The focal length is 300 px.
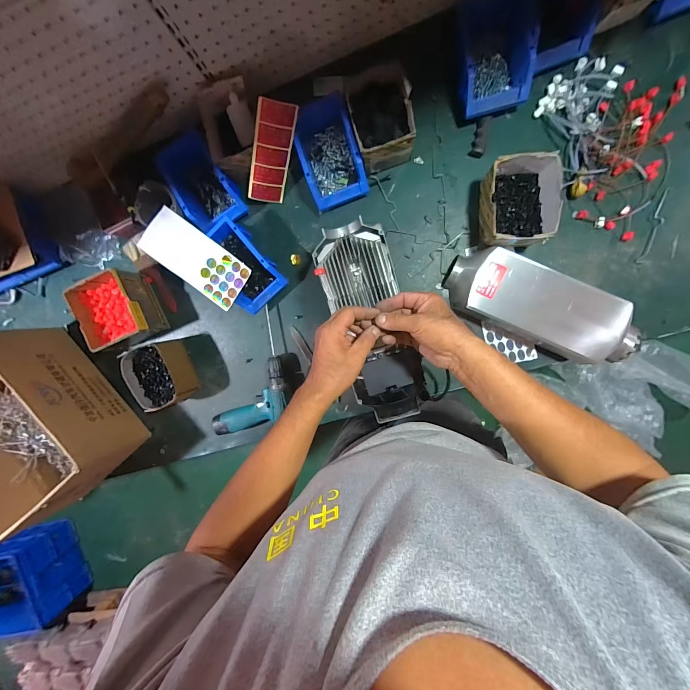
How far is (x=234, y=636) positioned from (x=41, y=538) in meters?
2.129

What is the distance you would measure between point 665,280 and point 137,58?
106.1 centimetres

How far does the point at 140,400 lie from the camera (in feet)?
2.307

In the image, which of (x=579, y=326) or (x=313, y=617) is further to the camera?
(x=579, y=326)

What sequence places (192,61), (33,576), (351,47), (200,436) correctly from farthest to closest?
1. (33,576)
2. (200,436)
3. (351,47)
4. (192,61)

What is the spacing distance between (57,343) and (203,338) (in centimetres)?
35.8

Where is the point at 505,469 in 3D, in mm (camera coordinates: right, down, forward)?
(145, 112, 274)

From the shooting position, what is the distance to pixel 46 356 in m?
0.695

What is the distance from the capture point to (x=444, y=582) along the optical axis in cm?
17.3

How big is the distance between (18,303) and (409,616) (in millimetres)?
1116

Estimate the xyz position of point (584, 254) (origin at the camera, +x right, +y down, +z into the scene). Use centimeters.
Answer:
(49.9, -18.9, 63.3)

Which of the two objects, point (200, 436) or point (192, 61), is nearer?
point (192, 61)

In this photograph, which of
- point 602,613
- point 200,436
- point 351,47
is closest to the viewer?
point 602,613

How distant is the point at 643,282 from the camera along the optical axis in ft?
2.028

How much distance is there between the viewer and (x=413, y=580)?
0.583 ft

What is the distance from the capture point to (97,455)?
0.689 meters

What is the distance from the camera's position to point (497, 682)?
13.7 centimetres

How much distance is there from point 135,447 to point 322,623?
2.718ft

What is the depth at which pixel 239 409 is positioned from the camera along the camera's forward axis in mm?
714

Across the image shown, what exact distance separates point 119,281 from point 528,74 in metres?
0.903

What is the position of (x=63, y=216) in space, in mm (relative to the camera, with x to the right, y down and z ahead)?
(-663, -302, 716)

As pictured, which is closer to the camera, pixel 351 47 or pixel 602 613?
pixel 602 613

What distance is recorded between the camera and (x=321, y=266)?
0.512 m
